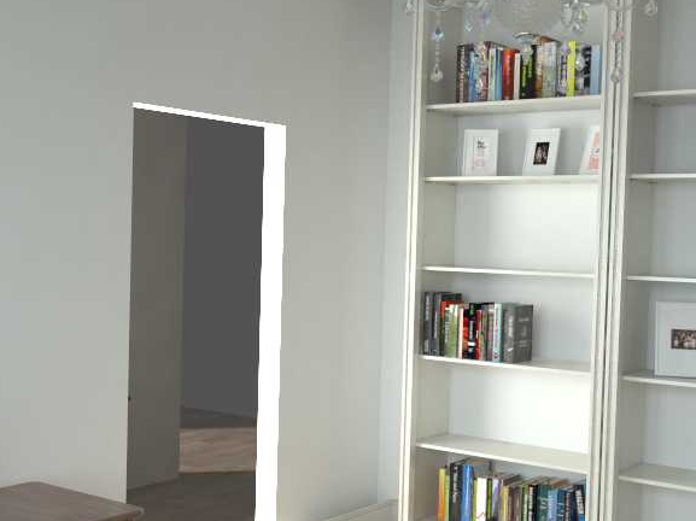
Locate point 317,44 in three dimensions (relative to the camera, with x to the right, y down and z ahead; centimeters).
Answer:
(-14, -99, 492)

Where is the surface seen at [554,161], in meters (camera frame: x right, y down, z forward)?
(0.91, -0.44, 4.75)

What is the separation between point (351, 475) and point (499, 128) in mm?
1832

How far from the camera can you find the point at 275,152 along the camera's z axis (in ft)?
15.7

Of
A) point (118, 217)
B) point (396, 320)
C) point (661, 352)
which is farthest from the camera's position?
point (396, 320)

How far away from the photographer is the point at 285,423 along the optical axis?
4.82m

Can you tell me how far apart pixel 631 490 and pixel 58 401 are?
7.91 ft

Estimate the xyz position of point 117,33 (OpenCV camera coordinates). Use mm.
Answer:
(-849, -837, 3945)

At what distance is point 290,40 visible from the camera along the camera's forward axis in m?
4.75

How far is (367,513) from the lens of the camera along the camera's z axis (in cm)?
522

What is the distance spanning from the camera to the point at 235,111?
4.48 metres

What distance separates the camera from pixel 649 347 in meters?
4.62

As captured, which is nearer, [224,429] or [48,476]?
[48,476]

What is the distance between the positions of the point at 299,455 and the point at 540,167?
1.71 meters

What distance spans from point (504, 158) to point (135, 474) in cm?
292

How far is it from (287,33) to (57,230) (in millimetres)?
1536

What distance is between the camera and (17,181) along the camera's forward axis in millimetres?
3608

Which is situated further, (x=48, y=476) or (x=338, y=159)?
(x=338, y=159)

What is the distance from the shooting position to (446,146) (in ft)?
16.7

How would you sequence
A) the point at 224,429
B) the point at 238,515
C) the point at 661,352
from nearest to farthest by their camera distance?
the point at 661,352 < the point at 238,515 < the point at 224,429

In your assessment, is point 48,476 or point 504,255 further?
point 504,255

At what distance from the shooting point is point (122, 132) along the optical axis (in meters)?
3.98

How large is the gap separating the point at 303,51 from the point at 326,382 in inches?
60.7
